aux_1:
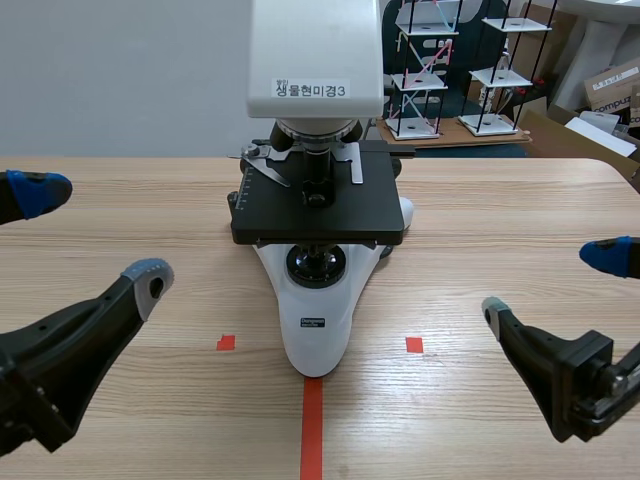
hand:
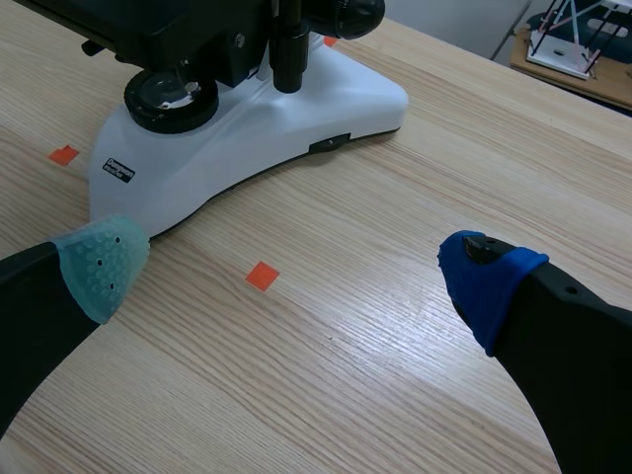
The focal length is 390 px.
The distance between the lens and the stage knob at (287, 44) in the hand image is 249 millimeters.
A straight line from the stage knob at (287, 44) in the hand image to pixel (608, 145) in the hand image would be 373 millimeters long.
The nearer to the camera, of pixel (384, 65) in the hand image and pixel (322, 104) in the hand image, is pixel (322, 104) in the hand image.
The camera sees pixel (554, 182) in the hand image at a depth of 380 millimeters.
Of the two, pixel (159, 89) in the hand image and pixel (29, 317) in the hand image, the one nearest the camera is pixel (29, 317) in the hand image.
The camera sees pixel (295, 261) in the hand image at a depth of 310 millimeters.
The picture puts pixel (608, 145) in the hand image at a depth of 414 millimeters.
